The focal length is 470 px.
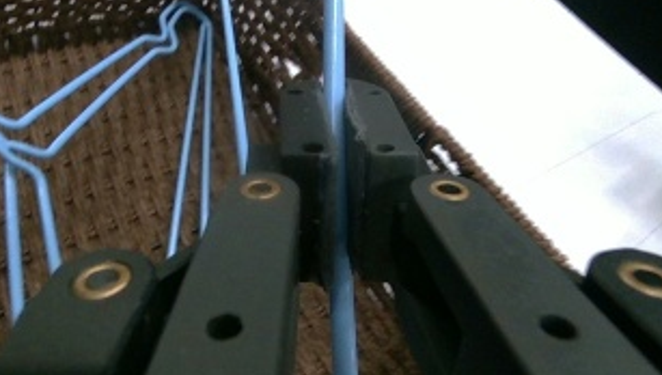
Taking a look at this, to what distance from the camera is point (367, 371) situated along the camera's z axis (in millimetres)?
269

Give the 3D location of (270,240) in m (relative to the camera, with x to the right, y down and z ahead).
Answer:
(-0.009, 0.007, 0.067)

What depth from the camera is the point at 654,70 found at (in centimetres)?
111.9

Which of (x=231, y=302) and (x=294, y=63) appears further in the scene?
(x=294, y=63)

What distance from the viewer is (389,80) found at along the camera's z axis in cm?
24.9

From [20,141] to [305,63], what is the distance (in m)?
0.18

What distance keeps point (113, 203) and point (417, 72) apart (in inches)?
12.12

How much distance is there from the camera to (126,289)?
0.06 metres

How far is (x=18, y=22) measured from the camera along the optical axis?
0.30 meters

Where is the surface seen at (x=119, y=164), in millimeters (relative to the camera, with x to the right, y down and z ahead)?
(-131, -14, 281)

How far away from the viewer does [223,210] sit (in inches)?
2.86

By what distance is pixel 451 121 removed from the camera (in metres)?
0.43

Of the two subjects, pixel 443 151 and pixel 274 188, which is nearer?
pixel 274 188

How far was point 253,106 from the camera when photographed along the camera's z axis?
0.35 meters

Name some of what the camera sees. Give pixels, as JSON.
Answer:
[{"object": "blue wire hanger", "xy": [333, 33]}]

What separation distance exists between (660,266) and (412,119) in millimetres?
182

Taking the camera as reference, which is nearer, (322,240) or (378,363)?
(322,240)

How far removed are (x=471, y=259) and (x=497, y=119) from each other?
1.390ft
